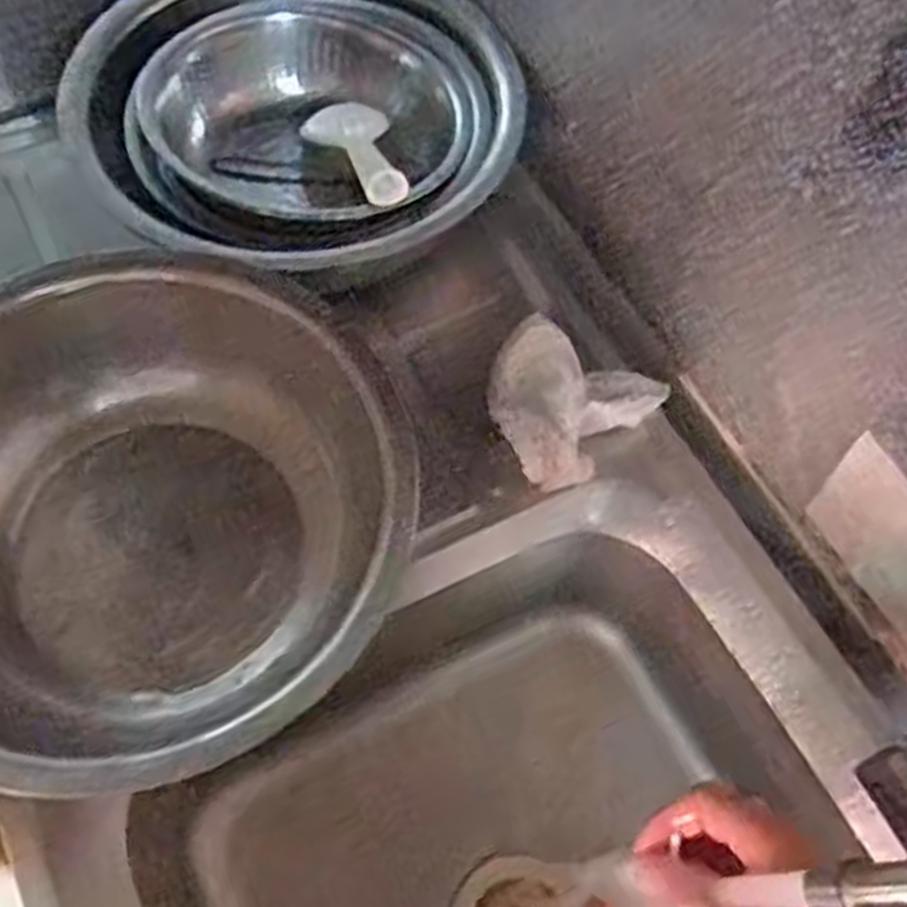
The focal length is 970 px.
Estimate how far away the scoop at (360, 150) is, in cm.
72.9
